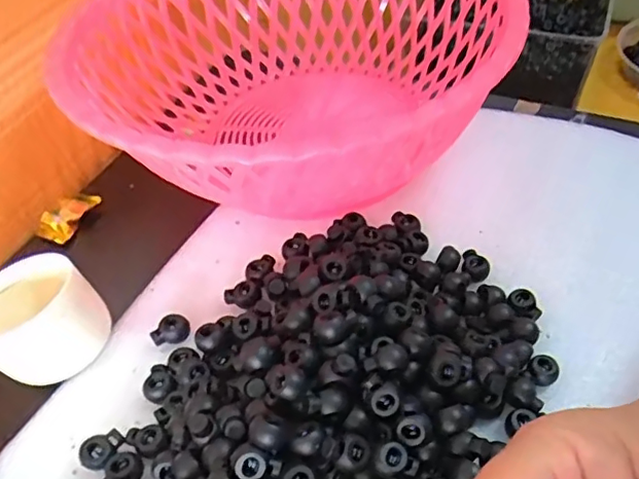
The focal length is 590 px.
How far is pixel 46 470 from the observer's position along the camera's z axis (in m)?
0.323

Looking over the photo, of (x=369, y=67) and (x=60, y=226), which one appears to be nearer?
(x=60, y=226)

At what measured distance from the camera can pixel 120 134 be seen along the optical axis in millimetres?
345

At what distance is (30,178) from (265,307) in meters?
0.223

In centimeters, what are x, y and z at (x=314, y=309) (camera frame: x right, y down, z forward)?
(-0.1, 3.9, 32.1)

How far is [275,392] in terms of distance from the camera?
28.3 cm

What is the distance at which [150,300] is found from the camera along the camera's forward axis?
399 mm

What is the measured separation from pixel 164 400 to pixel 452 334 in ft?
0.536

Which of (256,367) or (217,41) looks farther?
(217,41)

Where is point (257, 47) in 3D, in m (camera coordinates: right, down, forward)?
(-0.048, -0.162, 0.558)

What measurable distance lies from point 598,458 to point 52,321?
31.1 cm

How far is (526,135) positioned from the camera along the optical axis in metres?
0.453

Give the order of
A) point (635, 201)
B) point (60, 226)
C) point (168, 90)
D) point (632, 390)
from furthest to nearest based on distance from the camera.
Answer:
1. point (168, 90)
2. point (60, 226)
3. point (635, 201)
4. point (632, 390)

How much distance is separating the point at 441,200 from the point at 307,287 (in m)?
0.142

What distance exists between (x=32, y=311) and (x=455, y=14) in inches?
14.48

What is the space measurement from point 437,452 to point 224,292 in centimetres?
17.3

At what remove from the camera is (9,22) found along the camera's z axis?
0.442 meters

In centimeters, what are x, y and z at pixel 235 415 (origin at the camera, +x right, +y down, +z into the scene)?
(-4.0, 8.8, 29.3)

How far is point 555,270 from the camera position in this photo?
36.6cm

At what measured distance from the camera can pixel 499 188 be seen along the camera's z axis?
0.421 metres

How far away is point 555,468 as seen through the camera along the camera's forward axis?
13.7 cm

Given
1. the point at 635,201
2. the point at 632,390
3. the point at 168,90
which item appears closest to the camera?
the point at 632,390

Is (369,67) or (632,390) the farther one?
(369,67)
